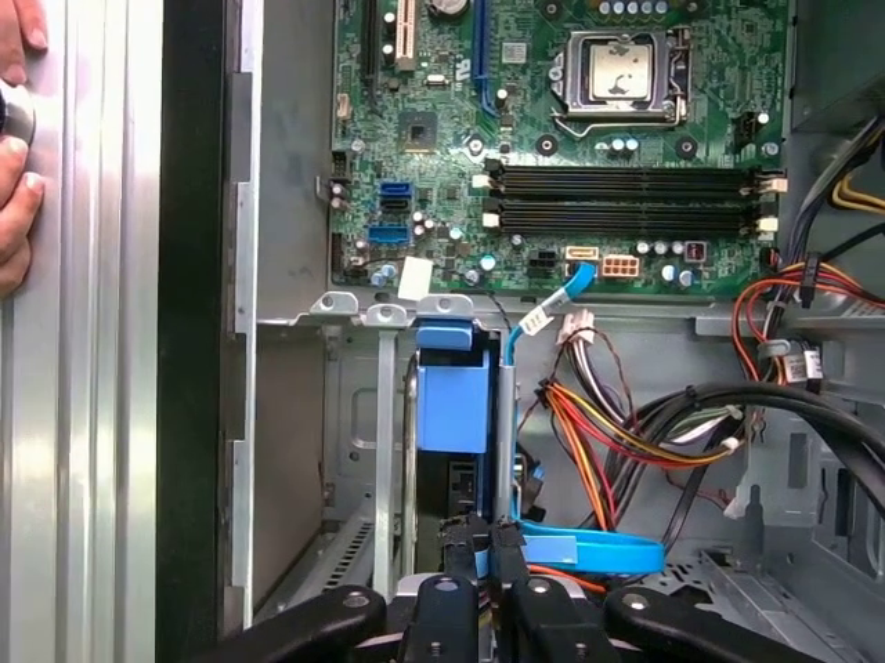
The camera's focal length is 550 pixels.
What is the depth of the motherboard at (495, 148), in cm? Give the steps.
True span ≈ 24.8 cm
Edges: (332, 148), (780, 148)
Span in pixels = 780 − 332 = 448 px
Depth = focal length × true span / span in pixels = 550 × 24.8 / 448 = 30.4 cm
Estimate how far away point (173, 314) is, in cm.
15.9
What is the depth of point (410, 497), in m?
0.177
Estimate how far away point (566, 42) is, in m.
0.301
